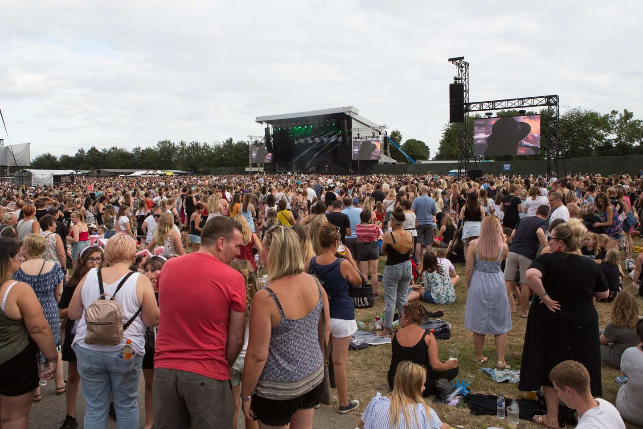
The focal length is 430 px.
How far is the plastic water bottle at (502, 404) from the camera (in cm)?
357.6
